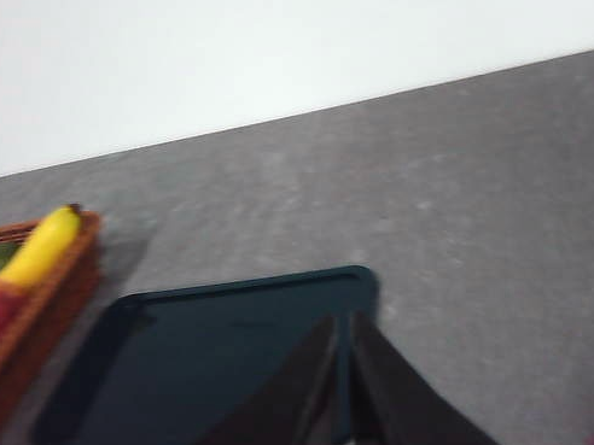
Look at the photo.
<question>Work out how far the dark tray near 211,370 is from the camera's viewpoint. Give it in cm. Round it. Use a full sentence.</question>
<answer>In this image, the depth of the dark tray near 211,370 is roughly 43 cm.</answer>
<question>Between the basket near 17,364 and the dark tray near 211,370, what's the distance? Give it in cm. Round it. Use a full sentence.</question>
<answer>The basket near 17,364 and the dark tray near 211,370 are 17 cm apart.</answer>
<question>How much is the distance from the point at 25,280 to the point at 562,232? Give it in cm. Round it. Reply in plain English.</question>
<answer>Straight-line distance, the point at 25,280 to the point at 562,232: 48 cm.</answer>
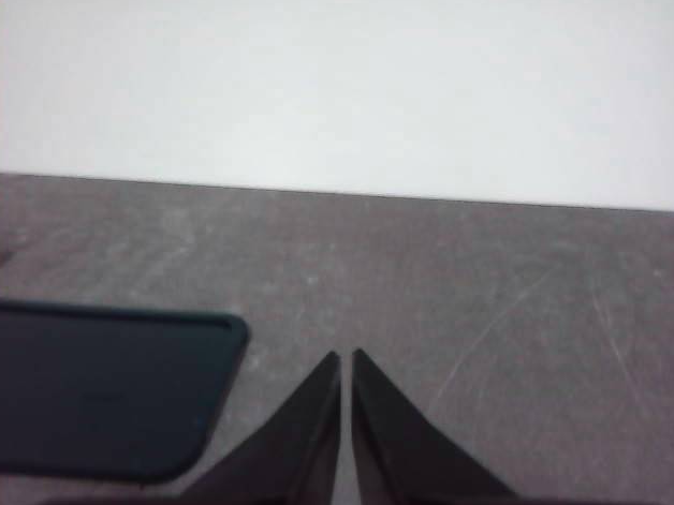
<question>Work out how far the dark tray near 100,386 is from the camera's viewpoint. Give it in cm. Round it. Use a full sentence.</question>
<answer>In this image, the depth of the dark tray near 100,386 is roughly 33 cm.</answer>
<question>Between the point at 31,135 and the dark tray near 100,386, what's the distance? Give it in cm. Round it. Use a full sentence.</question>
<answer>The point at 31,135 and the dark tray near 100,386 are 54 cm apart.</answer>
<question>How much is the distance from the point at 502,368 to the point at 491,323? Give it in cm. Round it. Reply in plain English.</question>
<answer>Straight-line distance, the point at 502,368 to the point at 491,323: 6 cm.</answer>
